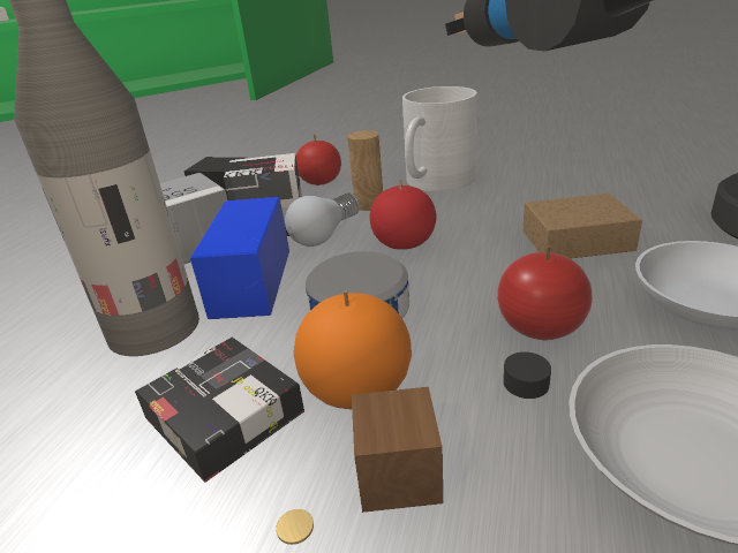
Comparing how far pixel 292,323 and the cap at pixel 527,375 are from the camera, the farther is pixel 292,323.
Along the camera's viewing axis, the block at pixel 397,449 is 10.7 inches out.
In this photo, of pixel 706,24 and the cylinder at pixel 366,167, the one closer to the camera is the cylinder at pixel 366,167.
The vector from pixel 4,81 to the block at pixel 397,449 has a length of 60.9 inches.
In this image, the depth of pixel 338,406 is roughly 13.4 inches.
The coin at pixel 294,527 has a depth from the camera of 11.3 inches.
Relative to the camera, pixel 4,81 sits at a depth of 53.7 inches.
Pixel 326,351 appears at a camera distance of 12.7 inches.
